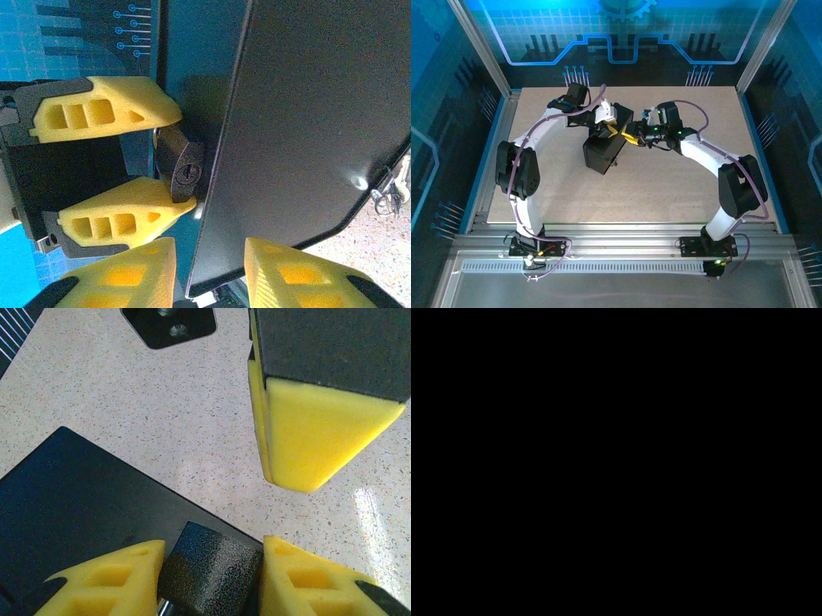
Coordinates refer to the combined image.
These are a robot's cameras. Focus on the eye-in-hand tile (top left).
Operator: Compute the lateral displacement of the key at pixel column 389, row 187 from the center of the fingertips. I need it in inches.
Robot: That's 5.9 inches right.
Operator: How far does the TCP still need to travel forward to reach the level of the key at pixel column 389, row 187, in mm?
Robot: 106 millimeters more.
